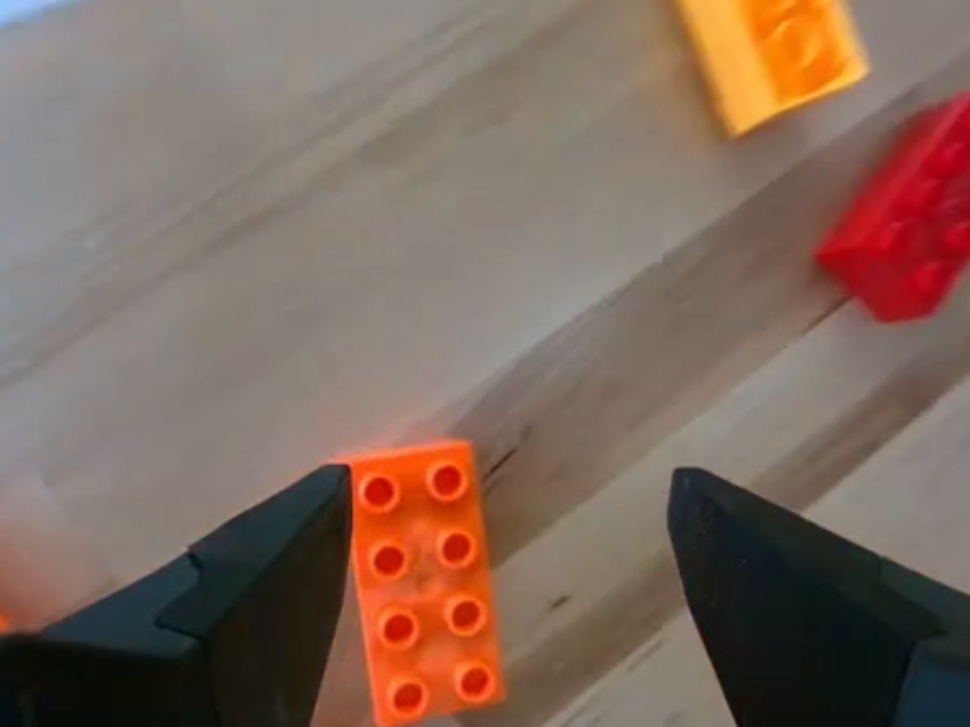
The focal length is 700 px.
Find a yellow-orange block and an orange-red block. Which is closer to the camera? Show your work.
Yellow-orange block: pixel (773, 33), depth: about 18.6 cm
Orange-red block: pixel (420, 556), depth: about 16.3 cm
Compare the depths: 16.3 < 18.6
Answer: orange-red block
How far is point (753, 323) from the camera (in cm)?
20.5
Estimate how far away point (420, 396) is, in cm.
18.5
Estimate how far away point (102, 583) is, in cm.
16.8
